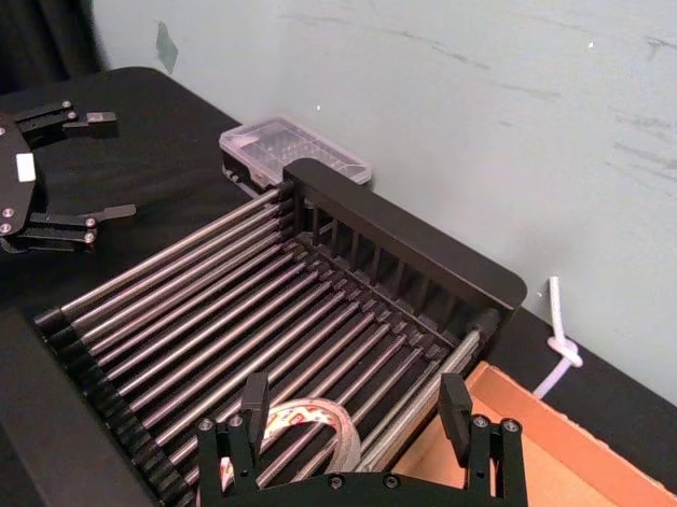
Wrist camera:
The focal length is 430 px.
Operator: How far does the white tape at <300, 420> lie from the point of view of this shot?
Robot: 269 millimetres
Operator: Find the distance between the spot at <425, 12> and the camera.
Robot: 322 millimetres
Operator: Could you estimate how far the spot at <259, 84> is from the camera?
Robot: 520 millimetres
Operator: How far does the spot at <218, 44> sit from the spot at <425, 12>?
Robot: 321 millimetres
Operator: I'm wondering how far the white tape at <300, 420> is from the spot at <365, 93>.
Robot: 297 millimetres
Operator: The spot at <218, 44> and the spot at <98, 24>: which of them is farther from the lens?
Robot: the spot at <98, 24>
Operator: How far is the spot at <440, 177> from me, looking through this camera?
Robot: 387 millimetres
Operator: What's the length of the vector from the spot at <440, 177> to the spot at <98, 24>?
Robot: 766 millimetres
